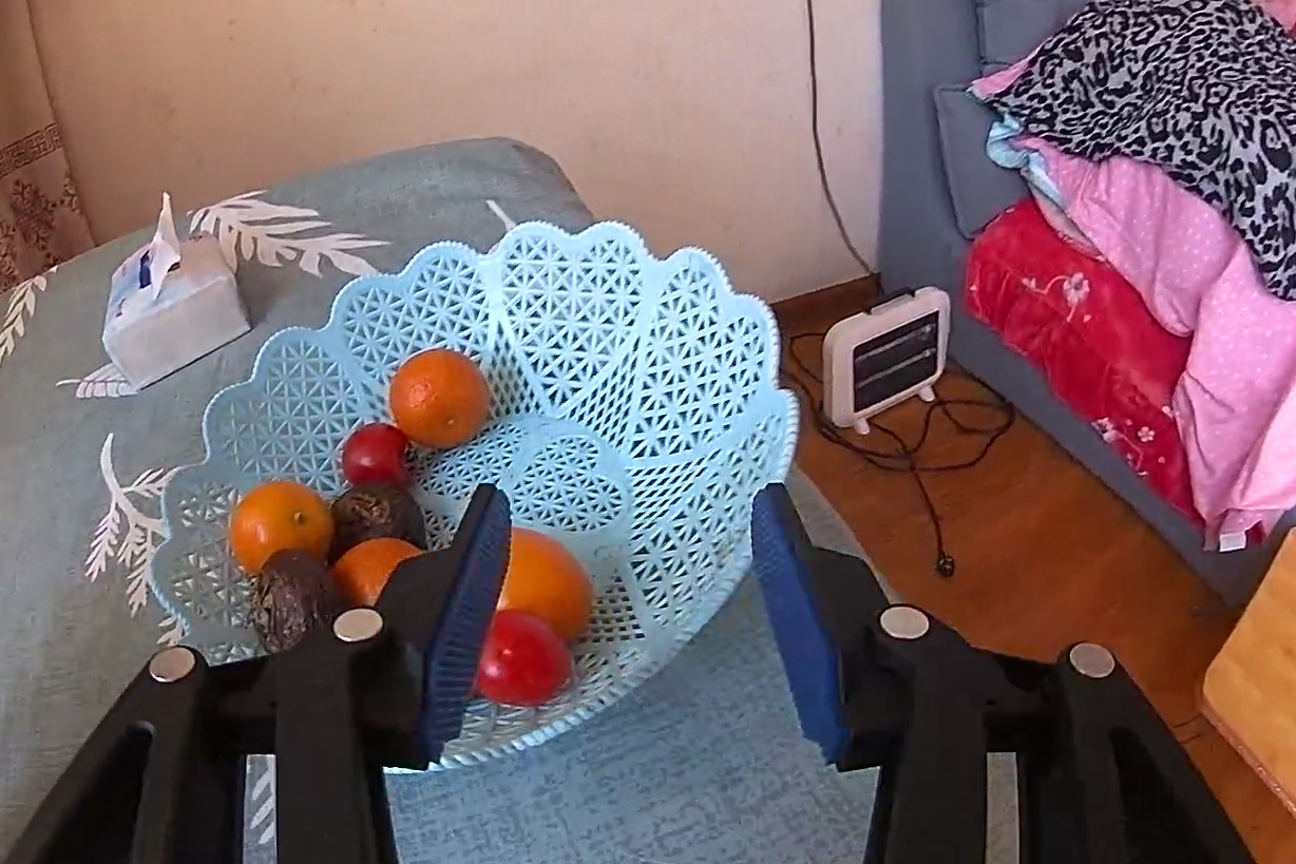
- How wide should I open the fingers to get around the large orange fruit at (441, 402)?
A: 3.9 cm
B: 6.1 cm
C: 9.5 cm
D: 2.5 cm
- A
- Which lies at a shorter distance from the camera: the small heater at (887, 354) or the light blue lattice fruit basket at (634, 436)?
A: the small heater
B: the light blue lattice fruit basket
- B
